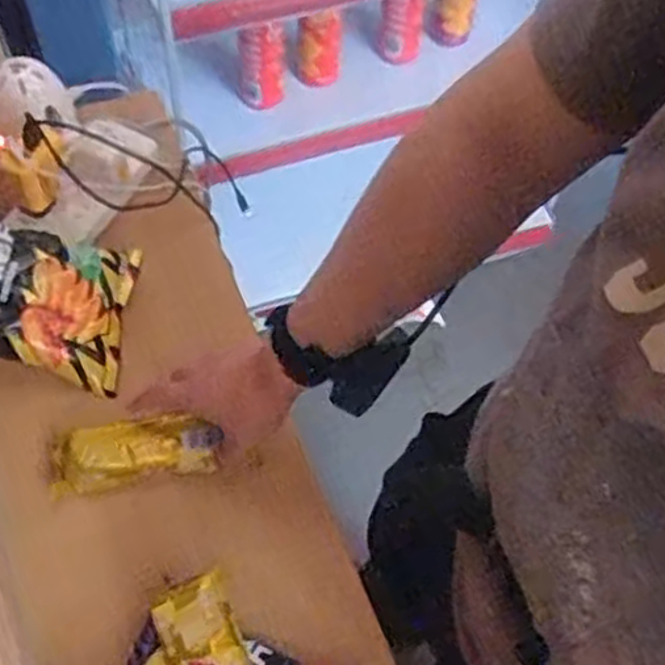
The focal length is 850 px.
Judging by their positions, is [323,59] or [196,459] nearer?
[196,459]

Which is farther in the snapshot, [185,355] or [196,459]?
[185,355]

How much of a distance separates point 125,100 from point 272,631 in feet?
1.80

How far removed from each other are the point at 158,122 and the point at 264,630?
1.715 feet

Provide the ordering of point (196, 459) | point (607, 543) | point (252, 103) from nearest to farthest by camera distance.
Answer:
1. point (607, 543)
2. point (196, 459)
3. point (252, 103)

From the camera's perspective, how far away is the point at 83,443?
0.69 metres

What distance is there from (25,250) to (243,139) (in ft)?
1.92

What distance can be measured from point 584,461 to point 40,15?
3.914 ft

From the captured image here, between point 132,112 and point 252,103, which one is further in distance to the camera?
point 252,103

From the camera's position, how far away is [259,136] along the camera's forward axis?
4.148 ft

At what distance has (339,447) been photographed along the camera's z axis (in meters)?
0.93

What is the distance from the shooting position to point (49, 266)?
0.73 metres

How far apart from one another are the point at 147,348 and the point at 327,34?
601 millimetres

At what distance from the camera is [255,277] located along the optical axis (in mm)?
1386

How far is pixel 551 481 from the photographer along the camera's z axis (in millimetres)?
366

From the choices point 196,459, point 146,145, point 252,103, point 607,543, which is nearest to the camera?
point 607,543

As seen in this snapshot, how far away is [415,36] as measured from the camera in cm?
131.0

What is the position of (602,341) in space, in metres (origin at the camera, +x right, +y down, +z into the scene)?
(0.112, 0.004, 0.352)

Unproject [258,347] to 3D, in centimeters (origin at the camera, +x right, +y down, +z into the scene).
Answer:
(-5.7, 1.2, 65.1)

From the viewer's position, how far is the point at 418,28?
1.29 metres

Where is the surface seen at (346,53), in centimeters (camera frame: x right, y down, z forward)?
(2.1, -42.9, 132.2)

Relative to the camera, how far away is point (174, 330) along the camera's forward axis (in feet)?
2.94

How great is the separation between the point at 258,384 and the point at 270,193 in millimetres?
695
